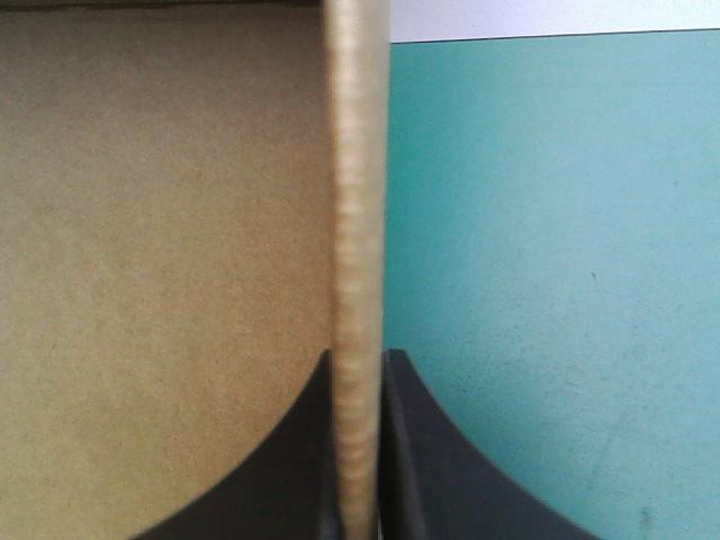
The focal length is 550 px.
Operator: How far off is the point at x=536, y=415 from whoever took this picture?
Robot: 35.7 centimetres
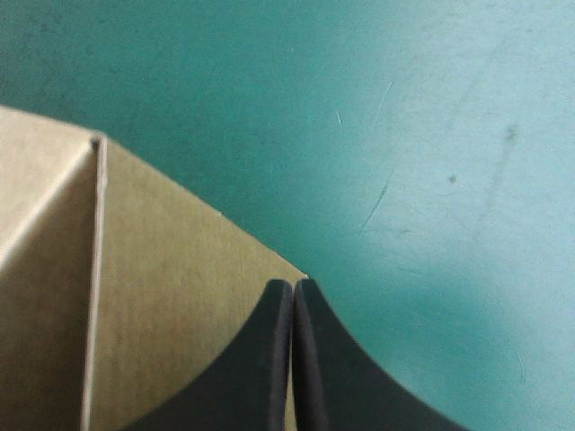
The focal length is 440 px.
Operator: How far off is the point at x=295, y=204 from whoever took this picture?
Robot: 27.5 centimetres
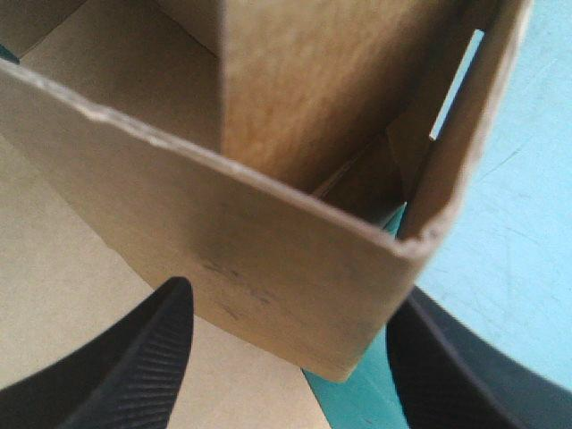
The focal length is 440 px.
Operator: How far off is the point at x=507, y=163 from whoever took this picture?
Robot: 25.2 centimetres
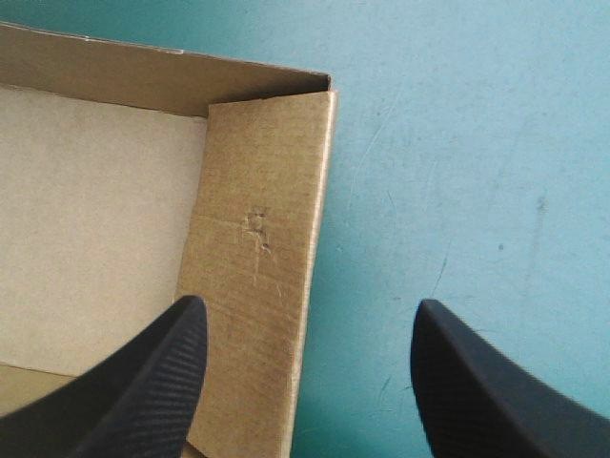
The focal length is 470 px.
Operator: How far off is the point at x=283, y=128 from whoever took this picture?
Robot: 22.4 centimetres
